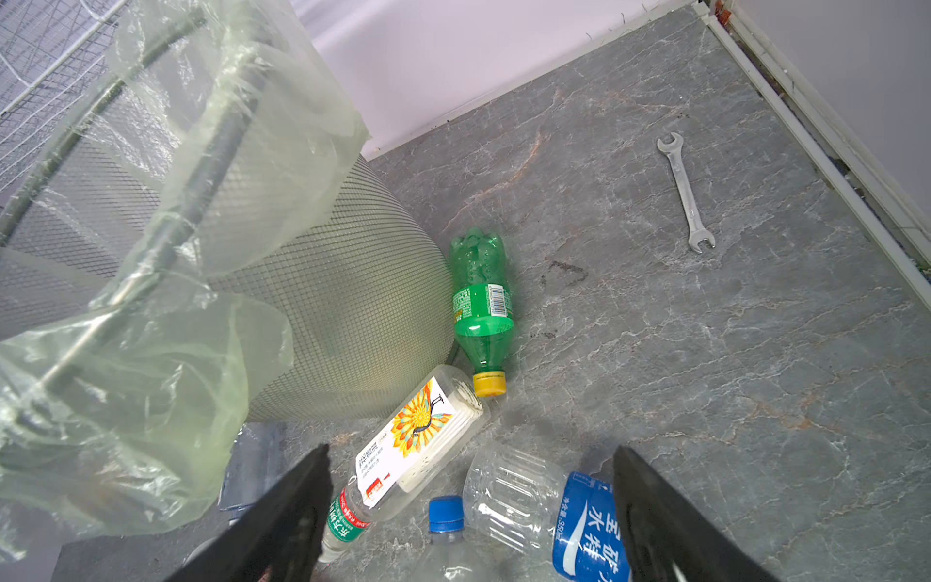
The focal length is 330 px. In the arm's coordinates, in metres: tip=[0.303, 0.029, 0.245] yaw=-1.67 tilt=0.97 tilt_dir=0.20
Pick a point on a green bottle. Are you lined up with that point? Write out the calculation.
Green bottle: pixel (481, 297)
Going straight down, the gripper lands at: (574, 452)
Gap right in the image: about -0.062 m
Gap up in the image: about 0.128 m
Image right, in the arm's axes = (cos(yaw), sin(yaw)) = (cos(-1.67), sin(-1.67)) = (-0.099, -0.995)
Image up, in the arm's axes = (-sin(yaw), cos(yaw)) = (0.995, -0.099)
Move = gap right * image right + gap up * image up = -0.062 * (-0.099, -0.995) + 0.128 * (0.995, -0.099) = (0.133, 0.049) m
New position = tip + move = (0.303, 0.029) + (0.133, 0.049) = (0.436, 0.078) m
Length of the move = sqrt(0.133^2 + 0.049^2) = 0.142 m
Lined up (within 0.02 m)? 0.142 >= 0.02, so no
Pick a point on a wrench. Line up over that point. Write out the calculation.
Wrench: pixel (685, 192)
Going straight down, the gripper lands at: (574, 452)
Gap right in the image: about 0.141 m
Gap up in the image: about 0.222 m
Image right, in the arm's axes = (cos(yaw), sin(yaw)) = (cos(-1.67), sin(-1.67)) = (-0.099, -0.995)
Image up, in the arm's axes = (-sin(yaw), cos(yaw)) = (0.995, -0.099)
Move = gap right * image right + gap up * image up = 0.141 * (-0.099, -0.995) + 0.222 * (0.995, -0.099) = (0.207, -0.162) m
New position = tip + move = (0.303, 0.029) + (0.207, -0.162) = (0.510, -0.133) m
Length of the move = sqrt(0.207^2 + (-0.162)^2) = 0.263 m
Already lined up (within 0.02 m)? 0.263 >= 0.02, so no
